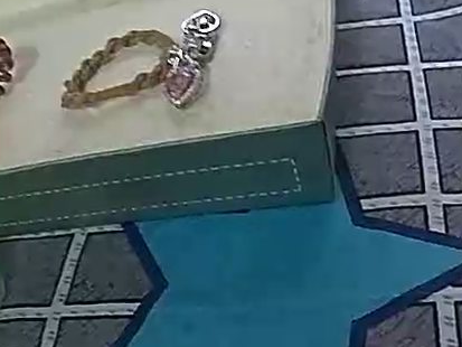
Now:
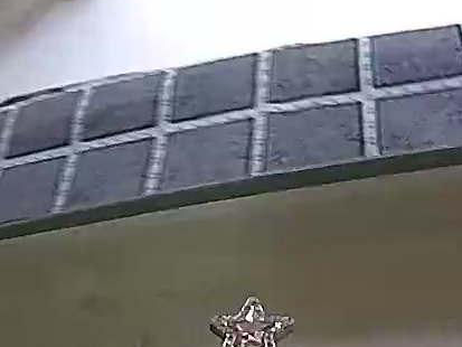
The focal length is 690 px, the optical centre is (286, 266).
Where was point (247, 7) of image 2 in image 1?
out of view
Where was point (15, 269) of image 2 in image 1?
out of view
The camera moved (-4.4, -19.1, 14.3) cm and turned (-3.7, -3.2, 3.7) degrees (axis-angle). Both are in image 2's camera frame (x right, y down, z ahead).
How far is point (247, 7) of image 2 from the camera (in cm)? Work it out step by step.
Match in image 1: out of view, so can't triangulate
Depth ≈ 131.0 cm
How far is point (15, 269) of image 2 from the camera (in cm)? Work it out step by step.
Match in image 1: out of view, so can't triangulate
Depth ≈ 22.5 cm
